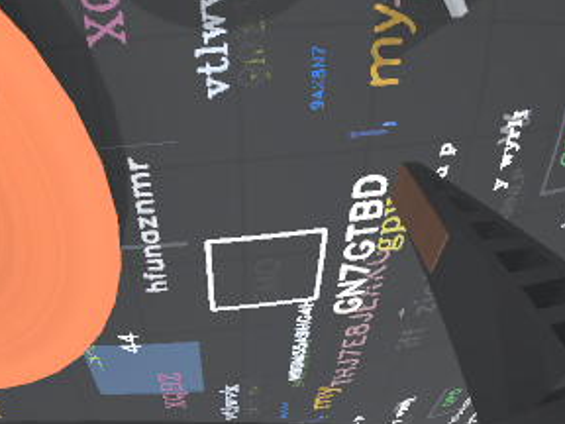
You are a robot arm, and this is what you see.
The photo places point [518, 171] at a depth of 17 centimetres.
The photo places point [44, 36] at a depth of 10 centimetres.
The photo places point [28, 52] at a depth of 9 centimetres.
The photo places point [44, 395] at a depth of 21 centimetres.
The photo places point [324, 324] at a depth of 20 centimetres.
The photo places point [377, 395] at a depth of 25 centimetres.
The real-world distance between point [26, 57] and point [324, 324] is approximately 16 centimetres.
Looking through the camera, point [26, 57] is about 9 centimetres away.
